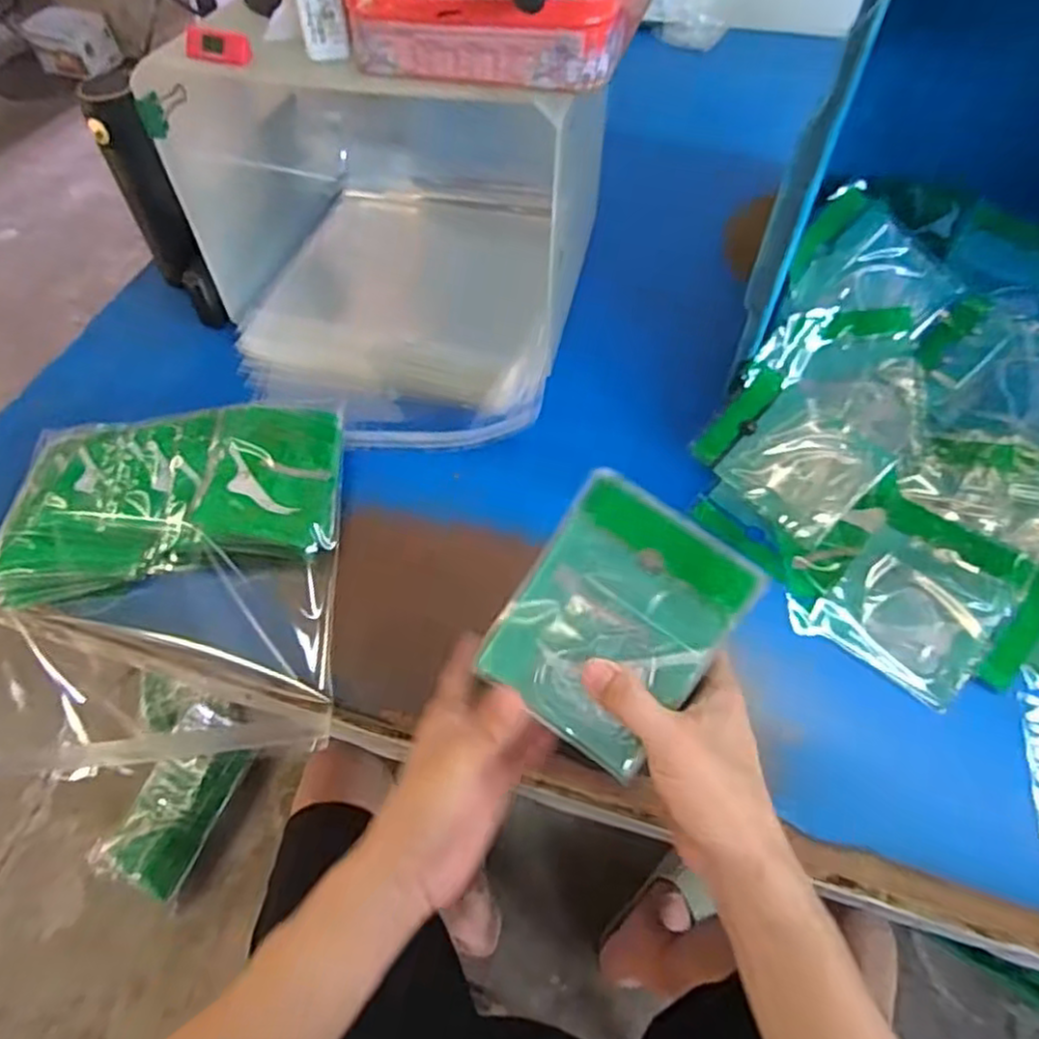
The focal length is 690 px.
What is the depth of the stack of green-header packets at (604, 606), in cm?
39.0
